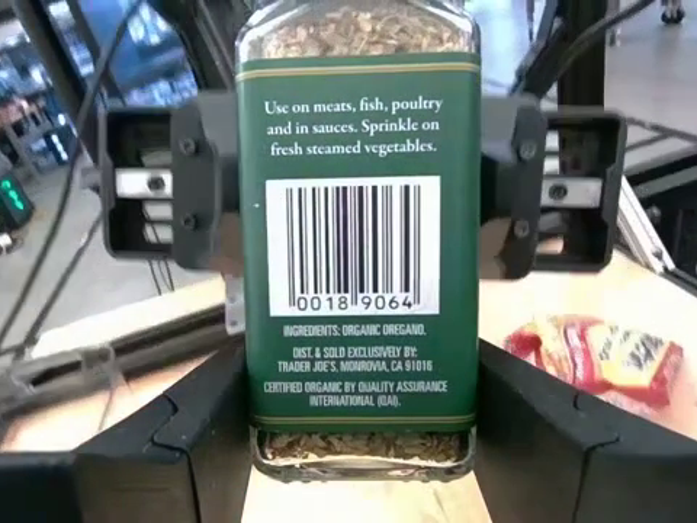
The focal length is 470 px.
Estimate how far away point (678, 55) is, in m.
3.14
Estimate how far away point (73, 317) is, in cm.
258.9
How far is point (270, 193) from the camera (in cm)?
8.0
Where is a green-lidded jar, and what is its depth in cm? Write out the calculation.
Position in the image: (357, 70)
Edges: (244, 240), (477, 240)
Size in pixels = 477 - 244 = 233 px
Actual size ≈ 4.0 cm
Distance from the camera = focal length × actual size / size in pixels = 470 × 4.0 / 233 = 8.1 cm
